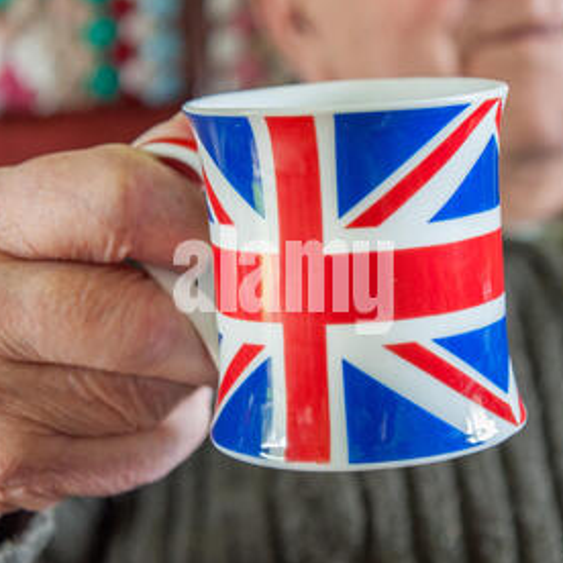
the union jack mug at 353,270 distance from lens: 38.1 cm
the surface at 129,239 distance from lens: 42.8 cm
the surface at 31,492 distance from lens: 47.5 cm
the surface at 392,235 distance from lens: 38.2 cm
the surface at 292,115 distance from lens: 37.4 cm
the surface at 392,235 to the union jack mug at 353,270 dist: 1.3 cm
